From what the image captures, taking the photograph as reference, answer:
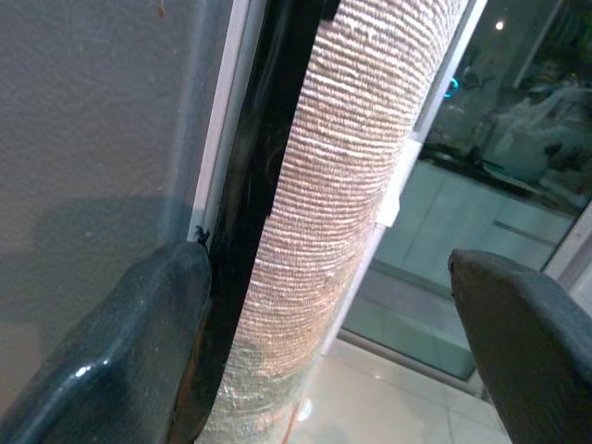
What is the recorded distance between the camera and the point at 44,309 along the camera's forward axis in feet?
0.36

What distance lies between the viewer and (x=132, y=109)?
3.19 inches

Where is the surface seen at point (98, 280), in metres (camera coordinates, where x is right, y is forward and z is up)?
(-0.056, 0.102, -0.015)

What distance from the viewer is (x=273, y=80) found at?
0.08 meters

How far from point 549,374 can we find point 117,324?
7.2cm

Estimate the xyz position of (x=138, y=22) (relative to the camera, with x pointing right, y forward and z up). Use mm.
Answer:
(-34, 76, 42)

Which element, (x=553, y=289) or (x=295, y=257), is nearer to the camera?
(x=553, y=289)

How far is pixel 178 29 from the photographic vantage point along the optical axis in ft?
0.24

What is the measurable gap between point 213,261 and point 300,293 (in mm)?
25

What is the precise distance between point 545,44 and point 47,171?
1266mm

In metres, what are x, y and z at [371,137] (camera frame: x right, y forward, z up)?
(0.017, 0.088, 0.021)

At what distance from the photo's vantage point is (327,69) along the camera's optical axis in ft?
0.26

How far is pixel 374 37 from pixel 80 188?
0.07 metres

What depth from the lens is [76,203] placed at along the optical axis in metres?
0.09

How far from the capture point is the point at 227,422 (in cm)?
12.4

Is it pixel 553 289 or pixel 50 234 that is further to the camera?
pixel 50 234

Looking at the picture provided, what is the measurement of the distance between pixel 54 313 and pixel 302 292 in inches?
2.91

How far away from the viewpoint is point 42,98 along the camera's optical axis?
81 millimetres

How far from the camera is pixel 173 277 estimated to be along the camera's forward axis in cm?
7.9

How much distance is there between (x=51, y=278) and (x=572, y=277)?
127.9cm
